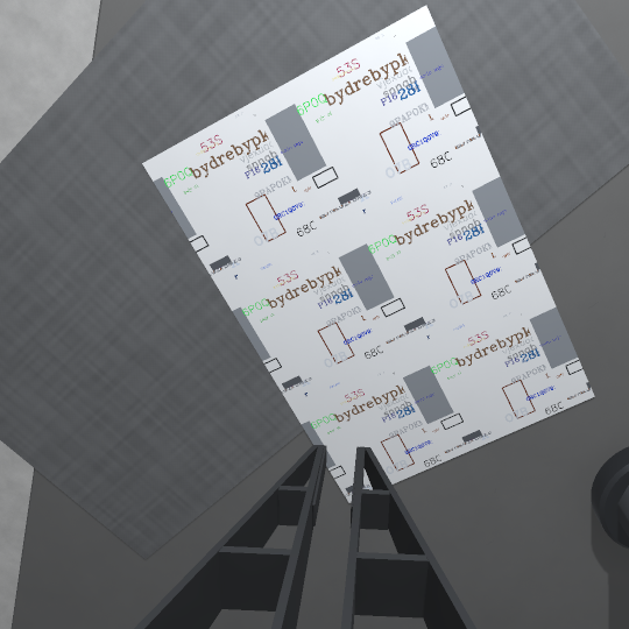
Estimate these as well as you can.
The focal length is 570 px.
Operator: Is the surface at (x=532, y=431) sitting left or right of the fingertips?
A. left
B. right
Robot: B
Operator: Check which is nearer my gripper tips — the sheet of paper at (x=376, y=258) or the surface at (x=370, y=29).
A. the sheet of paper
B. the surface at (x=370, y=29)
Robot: A
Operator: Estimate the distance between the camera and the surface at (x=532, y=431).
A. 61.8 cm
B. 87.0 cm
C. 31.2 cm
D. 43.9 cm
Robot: D
